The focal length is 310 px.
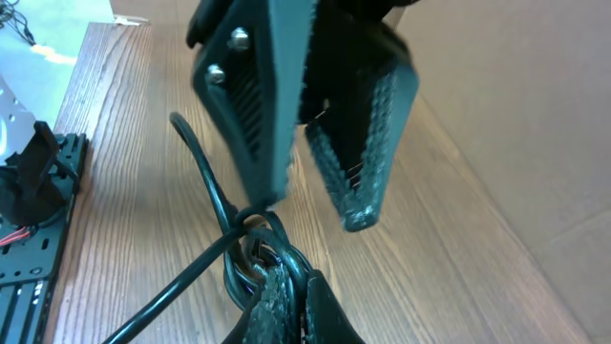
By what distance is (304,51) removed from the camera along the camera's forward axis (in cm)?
10.4

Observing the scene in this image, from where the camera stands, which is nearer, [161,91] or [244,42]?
[244,42]

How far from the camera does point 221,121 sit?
0.417ft

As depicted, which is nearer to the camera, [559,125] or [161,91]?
[559,125]

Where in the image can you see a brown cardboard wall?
(535, 115)

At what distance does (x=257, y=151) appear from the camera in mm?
109

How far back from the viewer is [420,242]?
1.745 ft

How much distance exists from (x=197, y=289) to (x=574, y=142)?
2.021ft

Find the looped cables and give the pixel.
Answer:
[243, 250]

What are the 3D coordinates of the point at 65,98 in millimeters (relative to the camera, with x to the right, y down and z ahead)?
(-453, -136, 584)

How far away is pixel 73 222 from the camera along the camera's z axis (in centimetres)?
44.3

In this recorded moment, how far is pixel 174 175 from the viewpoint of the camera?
52.3 centimetres

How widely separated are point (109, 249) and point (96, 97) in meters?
0.331

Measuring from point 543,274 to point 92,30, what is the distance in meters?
1.074

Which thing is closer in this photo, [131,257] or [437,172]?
[131,257]

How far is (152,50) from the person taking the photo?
2.373 feet

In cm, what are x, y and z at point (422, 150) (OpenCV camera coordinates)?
(26.3, -4.4, 68.0)

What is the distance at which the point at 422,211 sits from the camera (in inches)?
22.57

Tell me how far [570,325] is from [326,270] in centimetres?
39.9
